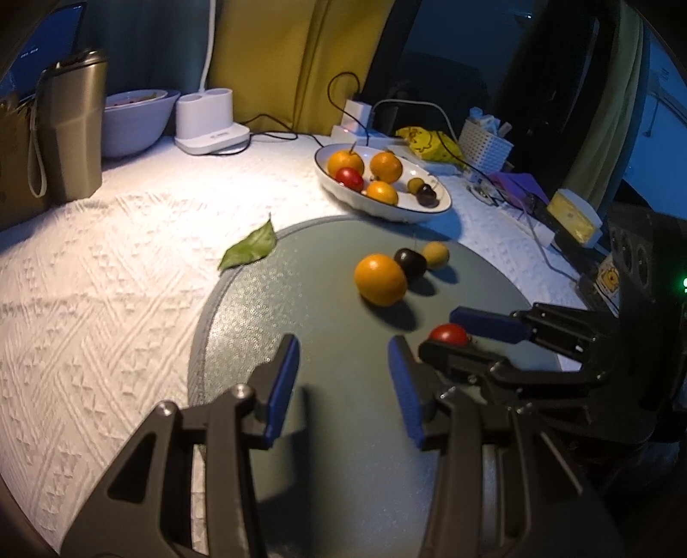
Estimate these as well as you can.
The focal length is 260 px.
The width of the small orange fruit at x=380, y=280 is 0.03 m.
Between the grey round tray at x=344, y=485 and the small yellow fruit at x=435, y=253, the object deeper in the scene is the small yellow fruit.
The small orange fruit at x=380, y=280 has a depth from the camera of 0.17 m.
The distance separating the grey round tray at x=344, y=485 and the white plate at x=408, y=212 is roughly 0.23 m.
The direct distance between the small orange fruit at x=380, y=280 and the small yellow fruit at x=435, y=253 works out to 0.08 m.
